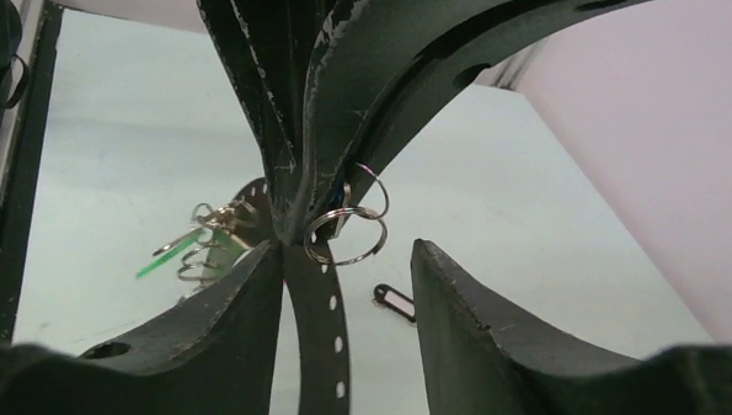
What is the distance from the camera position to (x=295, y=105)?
0.127 metres

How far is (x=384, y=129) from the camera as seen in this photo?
0.117 m

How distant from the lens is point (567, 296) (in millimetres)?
585

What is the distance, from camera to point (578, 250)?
65.3cm

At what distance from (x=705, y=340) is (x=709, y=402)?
28.14 inches

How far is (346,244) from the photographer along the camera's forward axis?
0.507m

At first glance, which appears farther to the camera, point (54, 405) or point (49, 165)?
point (49, 165)

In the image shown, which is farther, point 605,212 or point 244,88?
point 605,212

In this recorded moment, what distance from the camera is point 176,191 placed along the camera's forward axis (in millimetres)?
470

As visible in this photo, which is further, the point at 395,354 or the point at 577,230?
the point at 577,230

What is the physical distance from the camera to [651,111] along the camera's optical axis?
720mm

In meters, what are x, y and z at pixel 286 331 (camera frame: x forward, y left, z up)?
(0.416, 0.063, -0.097)

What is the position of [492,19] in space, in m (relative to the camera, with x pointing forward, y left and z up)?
(0.085, -0.020, 0.030)

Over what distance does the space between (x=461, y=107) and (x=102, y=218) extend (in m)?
0.539

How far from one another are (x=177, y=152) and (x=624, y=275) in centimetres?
53.7

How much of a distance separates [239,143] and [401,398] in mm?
297

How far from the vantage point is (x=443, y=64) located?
9.9 cm
